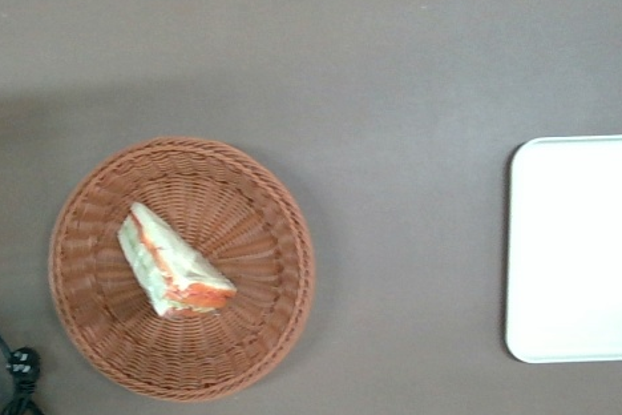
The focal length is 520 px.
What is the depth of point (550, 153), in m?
0.59
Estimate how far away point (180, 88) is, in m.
0.59
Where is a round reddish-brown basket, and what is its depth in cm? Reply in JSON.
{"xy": [97, 334], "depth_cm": 59.9}
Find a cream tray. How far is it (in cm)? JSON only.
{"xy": [608, 249], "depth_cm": 60.5}
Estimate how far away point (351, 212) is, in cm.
60.7
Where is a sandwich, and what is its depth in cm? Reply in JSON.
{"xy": [173, 265], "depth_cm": 52.6}
